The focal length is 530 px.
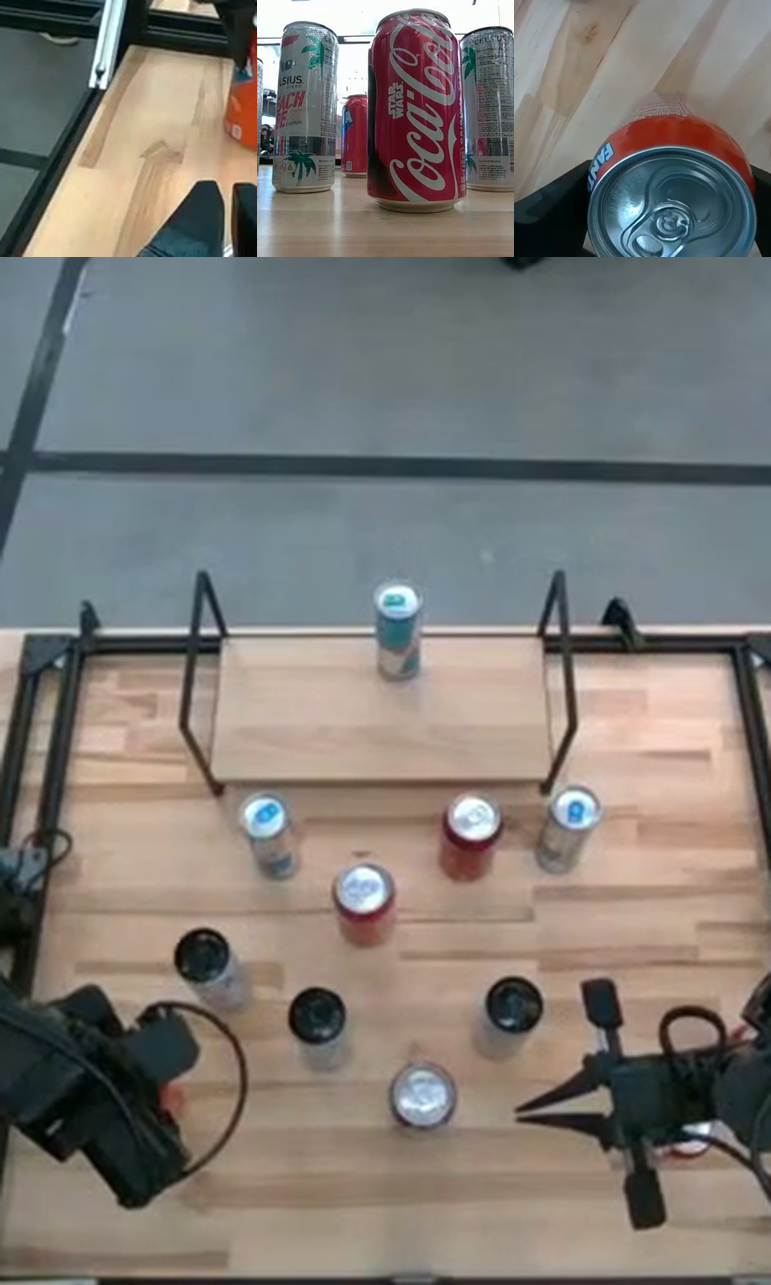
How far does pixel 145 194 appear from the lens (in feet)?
1.474

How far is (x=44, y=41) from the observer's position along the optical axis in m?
2.517

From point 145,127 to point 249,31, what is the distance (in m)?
0.155

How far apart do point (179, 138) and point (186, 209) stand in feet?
1.396

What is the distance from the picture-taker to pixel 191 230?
0.264 feet

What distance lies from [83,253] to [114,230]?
1.24 inches

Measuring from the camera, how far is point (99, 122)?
20.99 inches

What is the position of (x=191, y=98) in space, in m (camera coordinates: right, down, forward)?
(0.070, -0.033, 0.575)

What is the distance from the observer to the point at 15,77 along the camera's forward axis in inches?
88.35

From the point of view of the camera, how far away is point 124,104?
55.9 centimetres

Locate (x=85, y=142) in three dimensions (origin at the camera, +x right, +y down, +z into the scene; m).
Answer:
(-0.039, 0.013, 0.505)

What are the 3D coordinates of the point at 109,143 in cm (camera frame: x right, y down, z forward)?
(-1.6, 1.4, 50.6)

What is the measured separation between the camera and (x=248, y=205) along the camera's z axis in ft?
0.297

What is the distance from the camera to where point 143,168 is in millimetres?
477

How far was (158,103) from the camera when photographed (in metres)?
0.564
